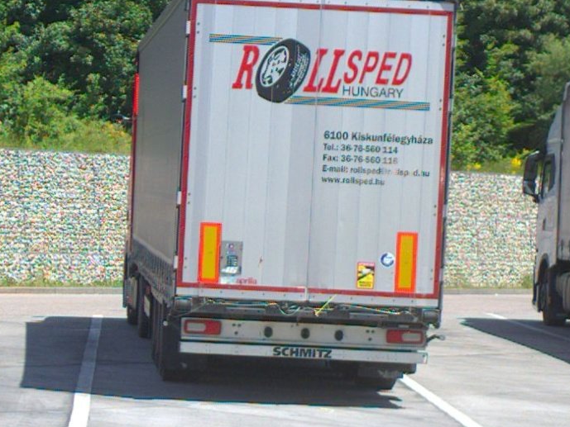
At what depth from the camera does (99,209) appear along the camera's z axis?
55.4m

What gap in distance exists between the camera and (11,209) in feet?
176

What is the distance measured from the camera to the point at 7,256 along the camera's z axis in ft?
175

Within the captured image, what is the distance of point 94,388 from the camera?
27646 mm

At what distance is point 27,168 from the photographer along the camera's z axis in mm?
54239

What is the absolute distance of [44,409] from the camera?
24.9m

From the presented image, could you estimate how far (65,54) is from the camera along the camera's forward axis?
196 ft

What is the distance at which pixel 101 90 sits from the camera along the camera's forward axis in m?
61.0
